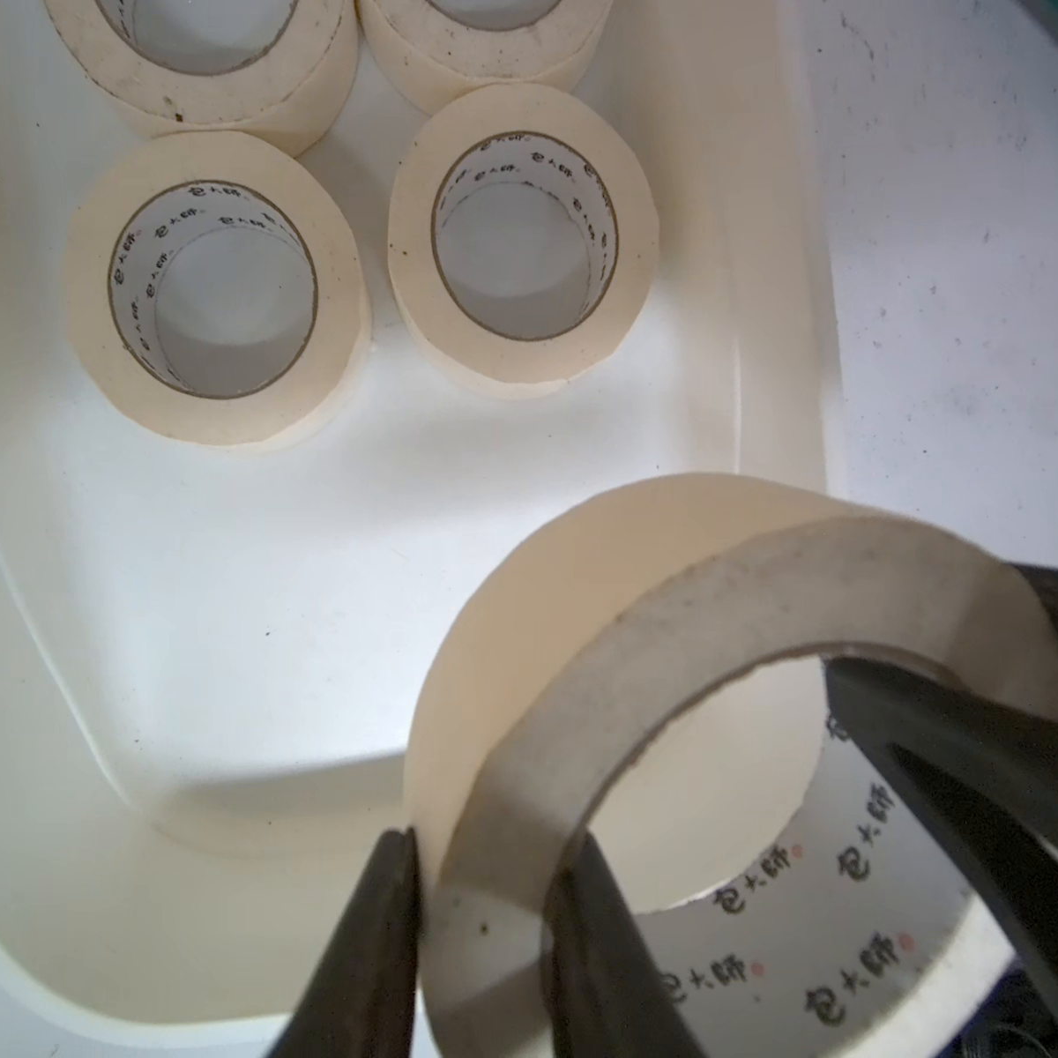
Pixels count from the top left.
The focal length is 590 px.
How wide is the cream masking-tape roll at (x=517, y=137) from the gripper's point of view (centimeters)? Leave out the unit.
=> 11.4
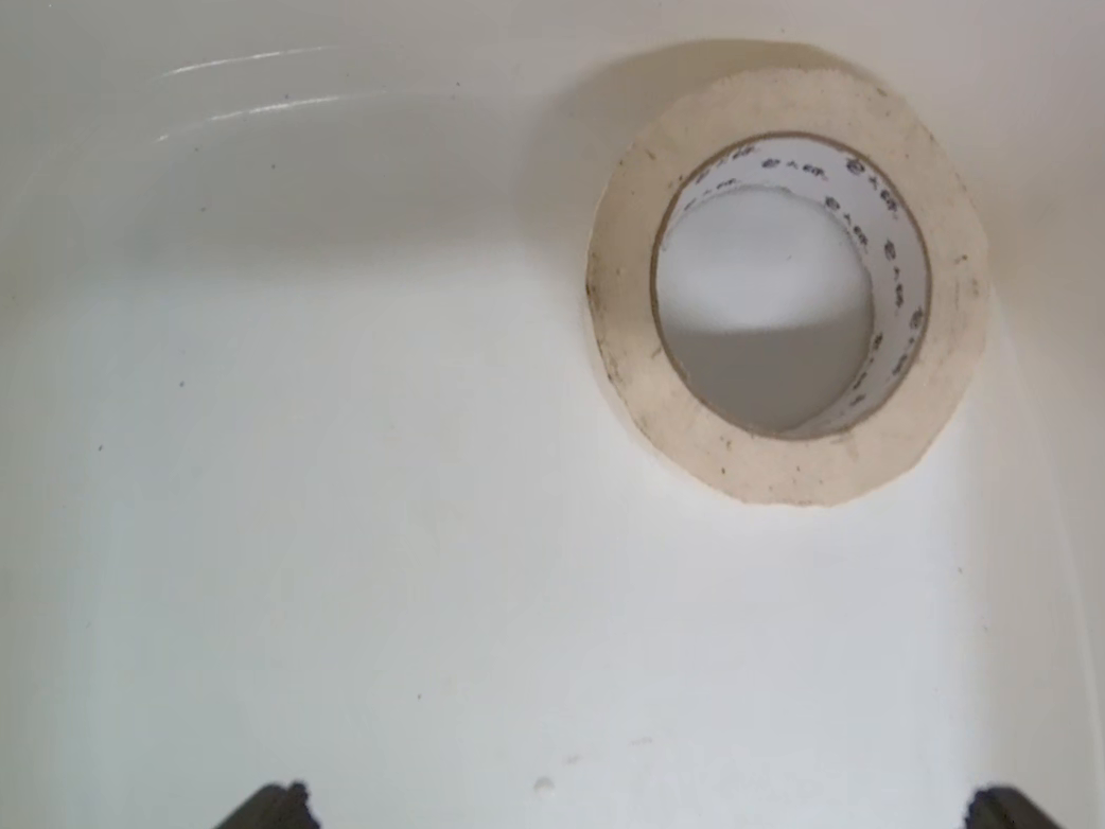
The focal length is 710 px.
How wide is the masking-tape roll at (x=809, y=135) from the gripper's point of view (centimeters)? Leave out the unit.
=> 11.4
